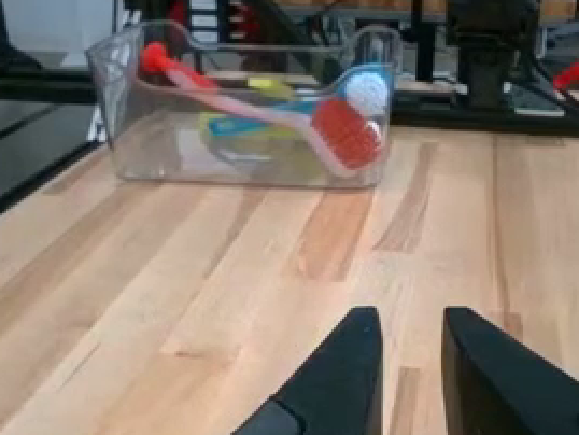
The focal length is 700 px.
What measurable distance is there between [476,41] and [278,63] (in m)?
0.224

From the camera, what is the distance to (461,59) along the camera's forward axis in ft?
2.342

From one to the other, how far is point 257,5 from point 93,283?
39.1 cm

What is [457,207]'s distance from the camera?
55.1cm

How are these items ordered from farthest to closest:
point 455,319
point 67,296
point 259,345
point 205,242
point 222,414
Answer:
1. point 205,242
2. point 67,296
3. point 259,345
4. point 222,414
5. point 455,319

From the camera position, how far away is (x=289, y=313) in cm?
42.0

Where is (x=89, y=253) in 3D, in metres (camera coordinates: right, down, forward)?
(-0.136, 0.025, 0.498)

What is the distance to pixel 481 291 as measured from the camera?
0.434 m

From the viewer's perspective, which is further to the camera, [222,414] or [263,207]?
[263,207]

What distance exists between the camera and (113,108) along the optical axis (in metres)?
0.594

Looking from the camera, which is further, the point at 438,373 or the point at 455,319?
the point at 438,373

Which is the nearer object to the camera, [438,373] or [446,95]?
[438,373]

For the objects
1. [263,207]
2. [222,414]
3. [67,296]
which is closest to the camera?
[222,414]

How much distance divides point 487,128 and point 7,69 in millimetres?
566

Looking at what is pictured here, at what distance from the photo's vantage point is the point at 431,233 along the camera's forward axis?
50.8cm

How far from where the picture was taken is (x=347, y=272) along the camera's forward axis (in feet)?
1.515

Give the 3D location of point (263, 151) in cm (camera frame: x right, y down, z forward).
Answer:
(-1.9, -5.4, 58.3)

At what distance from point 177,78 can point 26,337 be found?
25.8cm

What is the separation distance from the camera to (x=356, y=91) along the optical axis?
539 millimetres

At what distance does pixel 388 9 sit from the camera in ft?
5.588

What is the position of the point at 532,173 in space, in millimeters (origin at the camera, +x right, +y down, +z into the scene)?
(220, -40, 615)

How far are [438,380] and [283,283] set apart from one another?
5.18 inches

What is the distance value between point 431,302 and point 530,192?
0.203 metres
